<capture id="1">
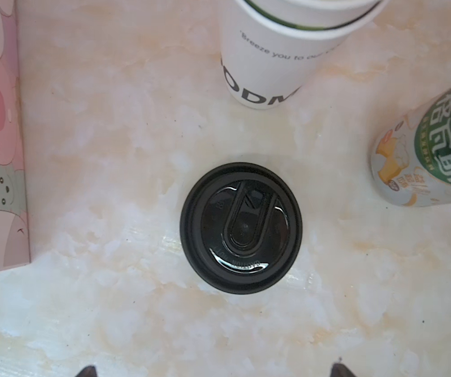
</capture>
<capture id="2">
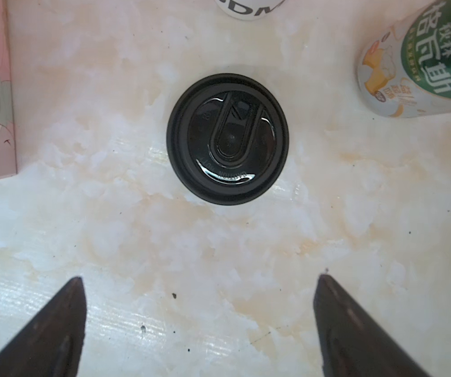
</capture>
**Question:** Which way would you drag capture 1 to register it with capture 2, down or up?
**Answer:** Up

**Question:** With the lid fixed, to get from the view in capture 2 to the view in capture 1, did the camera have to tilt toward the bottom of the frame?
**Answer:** No

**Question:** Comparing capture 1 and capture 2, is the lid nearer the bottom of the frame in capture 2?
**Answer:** No

